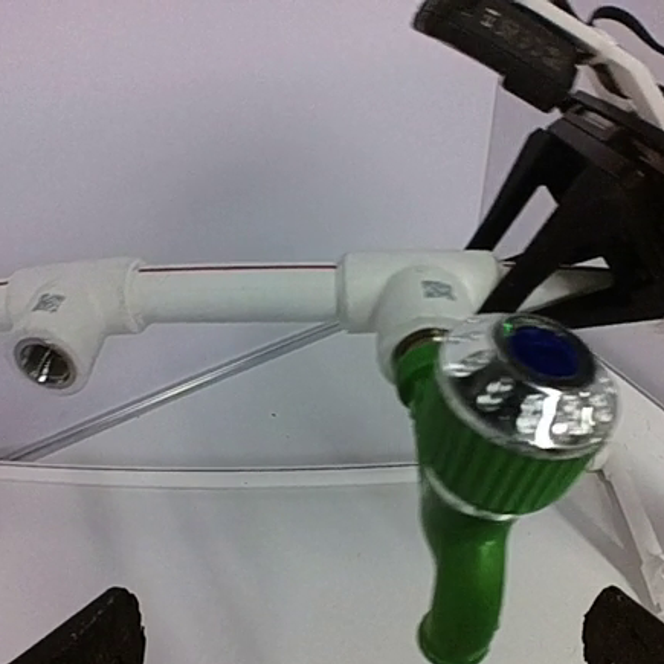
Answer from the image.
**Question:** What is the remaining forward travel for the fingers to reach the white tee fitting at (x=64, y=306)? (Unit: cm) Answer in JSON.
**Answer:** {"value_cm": 10.5}

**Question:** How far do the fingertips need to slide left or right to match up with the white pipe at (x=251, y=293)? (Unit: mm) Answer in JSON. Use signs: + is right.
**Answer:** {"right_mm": -46}

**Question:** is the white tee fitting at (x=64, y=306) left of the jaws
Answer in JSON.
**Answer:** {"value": true}

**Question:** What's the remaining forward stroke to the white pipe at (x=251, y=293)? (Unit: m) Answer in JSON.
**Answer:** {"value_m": 0.126}

